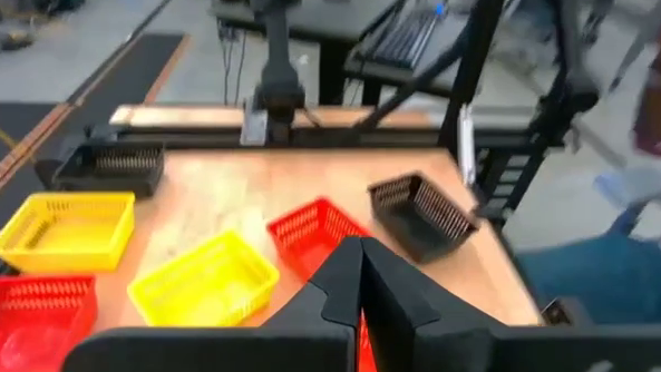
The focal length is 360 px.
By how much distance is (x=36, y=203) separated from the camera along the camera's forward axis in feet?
1.699

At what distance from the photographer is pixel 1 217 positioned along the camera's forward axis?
163.0cm

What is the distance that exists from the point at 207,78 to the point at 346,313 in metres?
3.058

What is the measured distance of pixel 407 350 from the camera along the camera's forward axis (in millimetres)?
60

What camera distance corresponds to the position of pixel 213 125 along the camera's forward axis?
2.572ft

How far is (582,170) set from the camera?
7.046ft

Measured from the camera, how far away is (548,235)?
67.55 inches

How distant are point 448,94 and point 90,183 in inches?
31.22

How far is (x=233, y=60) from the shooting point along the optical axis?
3067mm

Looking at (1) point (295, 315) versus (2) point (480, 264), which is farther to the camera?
(2) point (480, 264)

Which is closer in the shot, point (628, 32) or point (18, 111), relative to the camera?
point (18, 111)

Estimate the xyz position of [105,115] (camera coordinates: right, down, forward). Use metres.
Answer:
(-1.498, -0.470, 2.372)

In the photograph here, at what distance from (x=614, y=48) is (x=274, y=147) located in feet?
13.789

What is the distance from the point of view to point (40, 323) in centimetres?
42.8

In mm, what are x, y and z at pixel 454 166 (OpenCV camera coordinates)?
(257, -40, 753)

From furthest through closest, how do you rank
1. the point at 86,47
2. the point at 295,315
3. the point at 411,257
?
the point at 86,47 > the point at 411,257 > the point at 295,315

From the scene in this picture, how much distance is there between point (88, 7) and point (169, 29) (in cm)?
127.5

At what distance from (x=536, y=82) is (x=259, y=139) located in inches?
121.29

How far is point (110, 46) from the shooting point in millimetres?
3263

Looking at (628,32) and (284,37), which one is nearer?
(284,37)

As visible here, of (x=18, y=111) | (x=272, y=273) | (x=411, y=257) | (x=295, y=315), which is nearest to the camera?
(x=295, y=315)

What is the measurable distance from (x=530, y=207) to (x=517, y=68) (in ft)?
6.392

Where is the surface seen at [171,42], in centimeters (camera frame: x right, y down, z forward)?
(-149.1, -133.9, 335.7)
